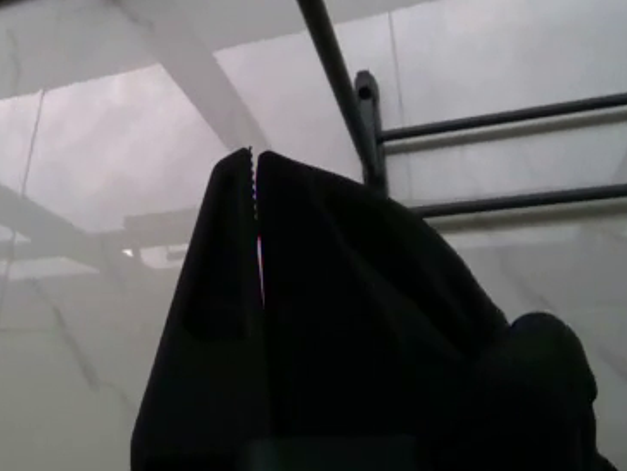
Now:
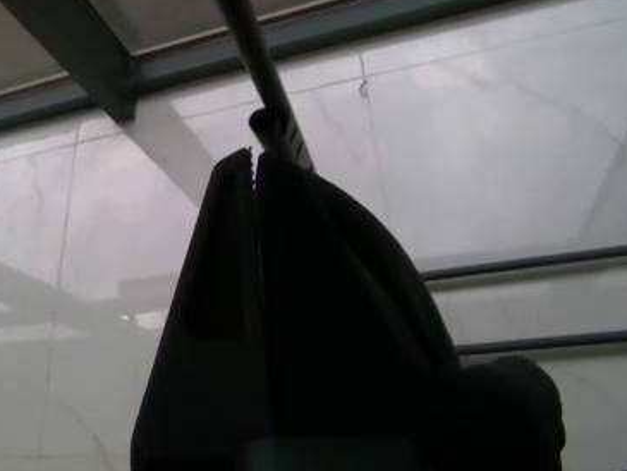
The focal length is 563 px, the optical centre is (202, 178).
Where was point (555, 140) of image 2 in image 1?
out of view
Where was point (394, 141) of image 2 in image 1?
out of view
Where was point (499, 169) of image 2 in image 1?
[530, 11]
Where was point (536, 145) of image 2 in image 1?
out of view
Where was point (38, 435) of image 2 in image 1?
out of view
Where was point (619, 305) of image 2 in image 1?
out of view
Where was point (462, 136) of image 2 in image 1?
out of view
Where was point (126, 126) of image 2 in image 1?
out of view
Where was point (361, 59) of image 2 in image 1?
out of view
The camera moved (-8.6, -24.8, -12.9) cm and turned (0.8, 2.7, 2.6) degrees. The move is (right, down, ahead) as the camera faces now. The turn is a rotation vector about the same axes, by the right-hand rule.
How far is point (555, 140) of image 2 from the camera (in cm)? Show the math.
In image 1: out of view, so can't triangulate
Estimated depth ≈ 99.1 cm
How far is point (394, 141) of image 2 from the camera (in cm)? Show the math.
In image 1: out of view, so can't triangulate
Estimated depth ≈ 109.9 cm
